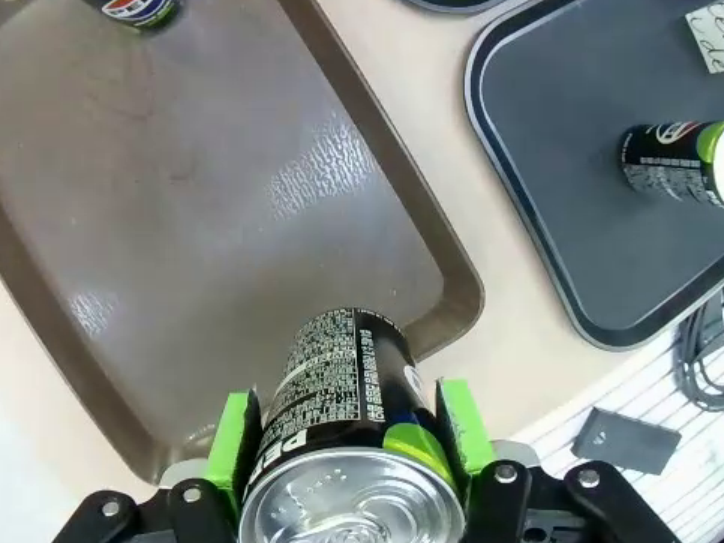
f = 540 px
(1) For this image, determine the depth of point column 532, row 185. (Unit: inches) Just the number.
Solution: 14.4
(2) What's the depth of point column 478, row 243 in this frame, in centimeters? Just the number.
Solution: 37.2
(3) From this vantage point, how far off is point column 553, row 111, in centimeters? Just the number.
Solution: 35.5
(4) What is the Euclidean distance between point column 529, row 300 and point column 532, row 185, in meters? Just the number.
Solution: 0.083
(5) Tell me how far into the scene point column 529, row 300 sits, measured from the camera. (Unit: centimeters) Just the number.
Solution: 38.4
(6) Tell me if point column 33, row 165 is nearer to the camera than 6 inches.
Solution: No
